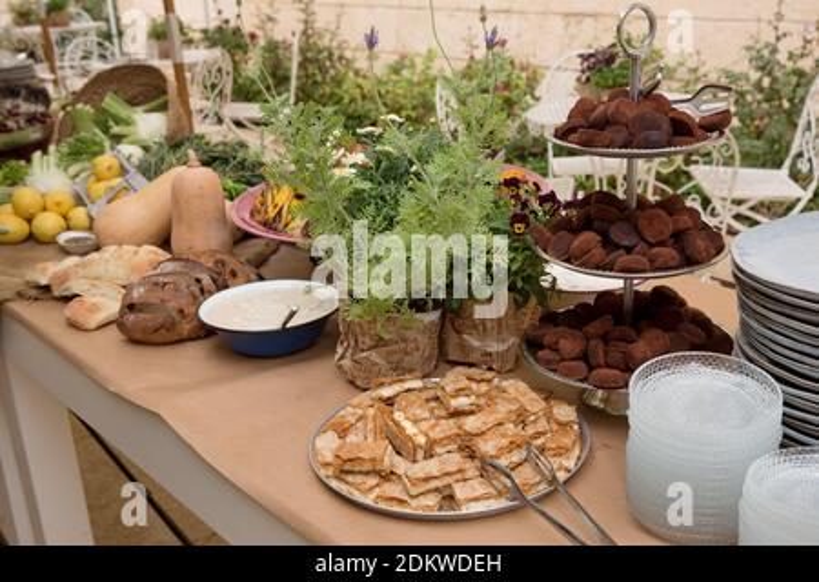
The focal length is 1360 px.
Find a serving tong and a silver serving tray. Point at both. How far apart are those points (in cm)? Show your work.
Serving tong: pixel (563, 491), depth ≈ 173.1 cm
Silver serving tray: pixel (439, 513), depth ≈ 172.8 cm
Offset across the image ≈ 16.0 cm
Depth offset = 173.1 - 172.8 = 0.3 cm
Distance = sqrt(offset across the image^2 + depth offset^2) = sqrt(16.0^2 + 0.3^2) = 16.0 cm
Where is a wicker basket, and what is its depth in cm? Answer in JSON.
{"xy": [131, 93], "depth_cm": 336.3}
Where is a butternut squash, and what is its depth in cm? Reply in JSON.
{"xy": [199, 211], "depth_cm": 249.0}
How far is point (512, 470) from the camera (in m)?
1.782
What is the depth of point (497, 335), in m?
2.036
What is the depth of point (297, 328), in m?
2.125
